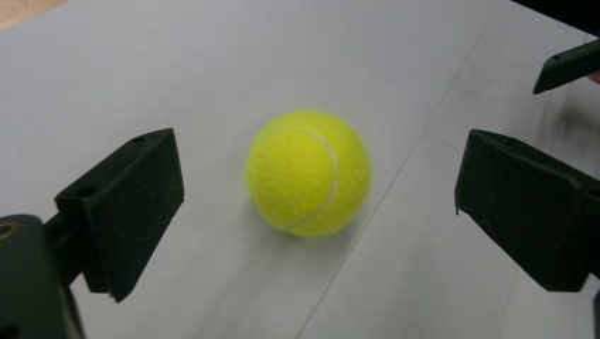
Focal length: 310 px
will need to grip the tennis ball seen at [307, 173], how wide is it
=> ~6.2 cm
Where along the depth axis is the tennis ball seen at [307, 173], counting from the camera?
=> ~13.5 cm
